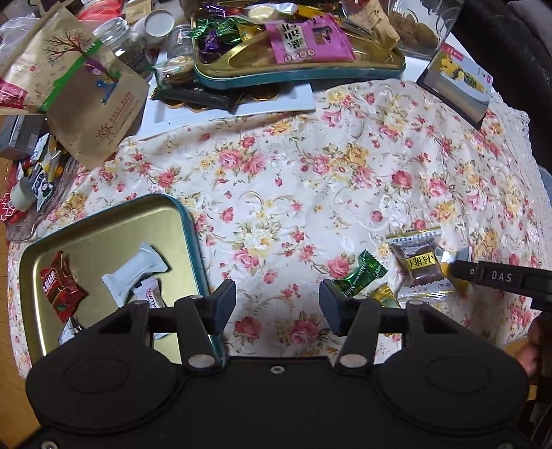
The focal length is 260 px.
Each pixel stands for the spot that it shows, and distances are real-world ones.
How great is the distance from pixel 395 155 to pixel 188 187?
24.1cm

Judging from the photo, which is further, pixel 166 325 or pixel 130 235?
pixel 130 235

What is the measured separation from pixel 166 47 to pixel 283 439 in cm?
48.5

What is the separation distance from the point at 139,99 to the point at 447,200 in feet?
1.375

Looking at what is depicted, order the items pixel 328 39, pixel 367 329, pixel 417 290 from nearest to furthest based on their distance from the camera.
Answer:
pixel 367 329 < pixel 417 290 < pixel 328 39

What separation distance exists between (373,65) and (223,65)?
192 millimetres

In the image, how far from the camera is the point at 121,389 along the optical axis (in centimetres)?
4.3

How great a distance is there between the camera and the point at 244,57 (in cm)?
25.4

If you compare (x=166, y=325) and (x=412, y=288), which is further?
(x=412, y=288)

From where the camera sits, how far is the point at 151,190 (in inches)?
10.94

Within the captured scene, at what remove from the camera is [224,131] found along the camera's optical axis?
28.0cm

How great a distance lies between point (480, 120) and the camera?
285 mm

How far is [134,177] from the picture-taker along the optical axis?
0.913 ft

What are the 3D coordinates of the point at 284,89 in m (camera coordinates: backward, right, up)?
(-0.295, 0.007, 0.172)

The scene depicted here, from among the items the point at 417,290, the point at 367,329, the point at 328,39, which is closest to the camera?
the point at 367,329

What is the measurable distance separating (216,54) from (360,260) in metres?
0.277

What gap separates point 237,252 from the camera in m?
0.256

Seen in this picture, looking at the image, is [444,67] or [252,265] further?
[444,67]

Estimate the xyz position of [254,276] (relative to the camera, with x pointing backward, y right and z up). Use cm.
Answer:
(-24.9, -2.4, -5.0)

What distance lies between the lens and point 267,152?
0.279 metres

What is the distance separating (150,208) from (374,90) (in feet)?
1.012

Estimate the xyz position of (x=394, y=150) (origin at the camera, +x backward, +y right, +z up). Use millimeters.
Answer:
(-274, 138, 89)

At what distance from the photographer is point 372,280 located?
231 mm
